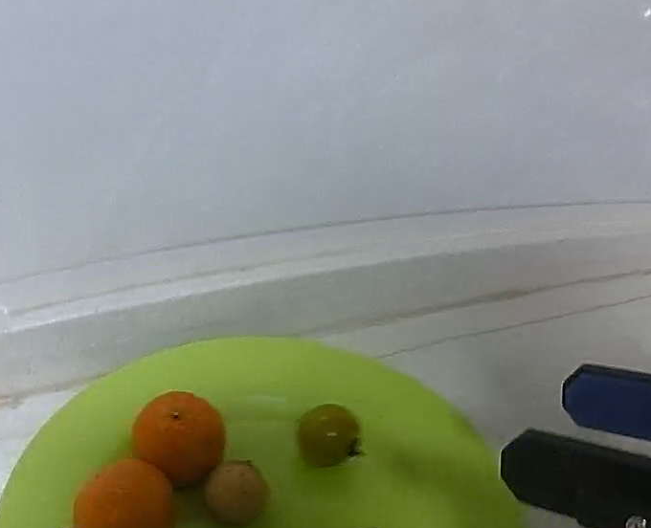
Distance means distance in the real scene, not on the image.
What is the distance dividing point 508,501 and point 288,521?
0.317ft

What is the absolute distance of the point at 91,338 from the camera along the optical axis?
0.908 feet

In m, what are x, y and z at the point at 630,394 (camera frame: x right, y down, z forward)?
(0.086, 0.031, 0.146)

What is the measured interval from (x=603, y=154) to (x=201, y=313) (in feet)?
1.009

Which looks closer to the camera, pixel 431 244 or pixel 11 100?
pixel 11 100

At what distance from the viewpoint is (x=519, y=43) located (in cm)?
31.6

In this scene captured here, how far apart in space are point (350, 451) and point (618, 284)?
317mm

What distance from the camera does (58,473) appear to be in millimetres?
216

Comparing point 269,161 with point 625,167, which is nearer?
point 269,161

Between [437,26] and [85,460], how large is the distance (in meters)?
0.272

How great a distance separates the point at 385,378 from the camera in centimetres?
28.7

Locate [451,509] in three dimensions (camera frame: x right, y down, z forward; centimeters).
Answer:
(5.7, 10.2, 23.3)

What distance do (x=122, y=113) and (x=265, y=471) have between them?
17.2 cm

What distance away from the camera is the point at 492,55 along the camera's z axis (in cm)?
31.3

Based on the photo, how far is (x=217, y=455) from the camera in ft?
0.757

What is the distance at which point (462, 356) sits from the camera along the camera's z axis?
343 millimetres

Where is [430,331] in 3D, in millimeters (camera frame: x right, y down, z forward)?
(65, 40, 359)

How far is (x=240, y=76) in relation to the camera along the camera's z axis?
0.259 metres

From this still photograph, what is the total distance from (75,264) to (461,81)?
8.94 inches

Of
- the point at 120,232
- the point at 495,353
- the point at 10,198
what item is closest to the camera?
the point at 10,198

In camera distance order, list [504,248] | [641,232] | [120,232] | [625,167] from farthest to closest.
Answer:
[641,232] → [625,167] → [504,248] → [120,232]

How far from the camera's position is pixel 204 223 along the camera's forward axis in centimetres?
29.2

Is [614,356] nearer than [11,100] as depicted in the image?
No
